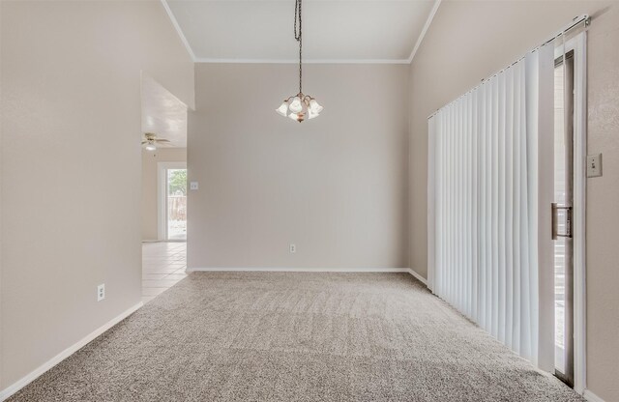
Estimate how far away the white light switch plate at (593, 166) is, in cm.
154.5
